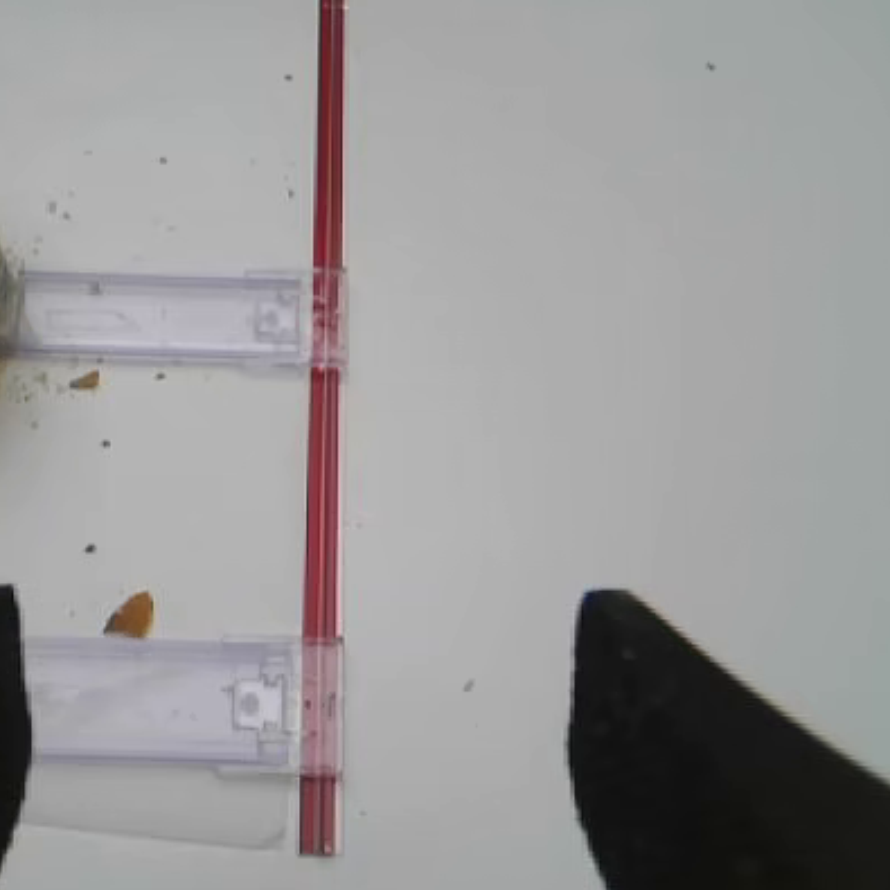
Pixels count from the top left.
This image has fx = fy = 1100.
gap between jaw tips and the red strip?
~240 mm
